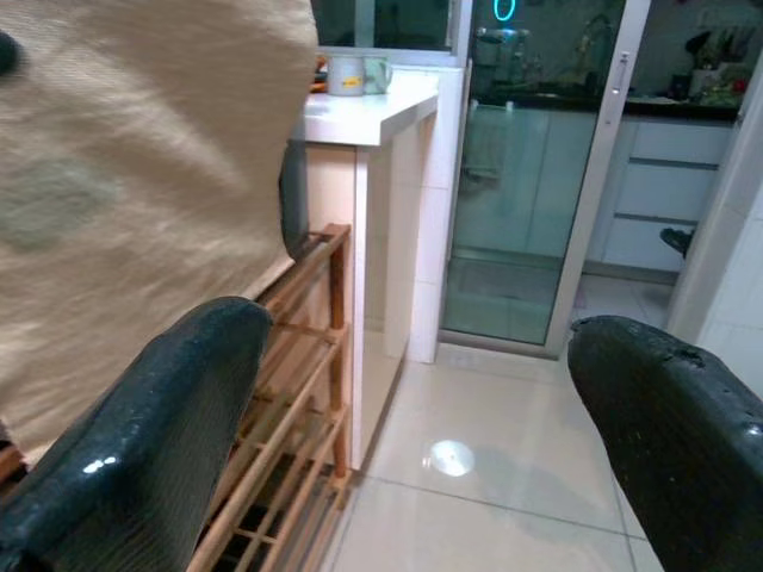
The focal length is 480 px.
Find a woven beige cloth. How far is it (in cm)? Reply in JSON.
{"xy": [149, 112], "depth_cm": 31.3}
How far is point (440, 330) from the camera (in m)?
1.39
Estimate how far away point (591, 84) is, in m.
1.08
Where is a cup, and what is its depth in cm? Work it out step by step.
Pixel: (346, 68)
Edges: (328, 76), (364, 76)
Apparent span = 364 - 328 = 36 px
Physical span ≈ 7.0 cm
Depth = focal length × physical span / apparent span = 480 × 7.0 / 36 = 93.3 cm
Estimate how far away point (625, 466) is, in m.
0.08
